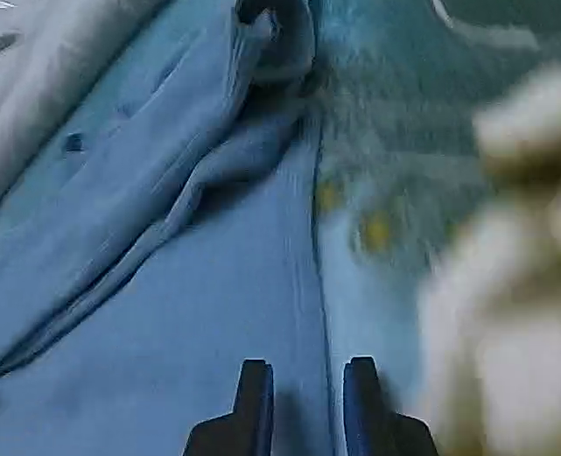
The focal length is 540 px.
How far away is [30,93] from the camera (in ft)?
1.788

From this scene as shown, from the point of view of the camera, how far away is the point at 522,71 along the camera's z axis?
12.9 cm

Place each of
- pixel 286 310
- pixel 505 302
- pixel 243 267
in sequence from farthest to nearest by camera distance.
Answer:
pixel 243 267 → pixel 286 310 → pixel 505 302

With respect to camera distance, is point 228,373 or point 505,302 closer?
point 505,302

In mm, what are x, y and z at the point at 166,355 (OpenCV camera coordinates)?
(-41, 45, 184)

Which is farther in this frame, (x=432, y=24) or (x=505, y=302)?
(x=432, y=24)

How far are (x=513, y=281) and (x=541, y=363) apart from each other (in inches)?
0.78

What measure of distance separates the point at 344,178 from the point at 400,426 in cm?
8.9

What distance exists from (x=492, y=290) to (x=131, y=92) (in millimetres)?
357

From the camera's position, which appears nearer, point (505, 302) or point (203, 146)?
point (505, 302)

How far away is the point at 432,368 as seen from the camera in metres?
0.110

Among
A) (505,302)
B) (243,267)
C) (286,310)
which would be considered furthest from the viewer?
(243,267)

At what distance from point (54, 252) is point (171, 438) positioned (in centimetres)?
17.7

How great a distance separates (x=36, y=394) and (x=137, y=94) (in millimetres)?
230

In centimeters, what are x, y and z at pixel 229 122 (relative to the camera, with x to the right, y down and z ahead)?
(-1.8, -3.8, 18.9)

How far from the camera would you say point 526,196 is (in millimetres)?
111

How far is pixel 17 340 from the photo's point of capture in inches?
11.41

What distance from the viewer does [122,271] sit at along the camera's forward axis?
9.21 inches

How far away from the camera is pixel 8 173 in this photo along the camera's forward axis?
60.1 cm

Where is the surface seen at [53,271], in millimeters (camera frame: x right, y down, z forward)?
(-129, 24, 284)

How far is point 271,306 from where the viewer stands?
0.517ft

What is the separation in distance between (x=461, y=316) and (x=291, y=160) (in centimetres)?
9.4

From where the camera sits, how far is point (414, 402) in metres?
0.109
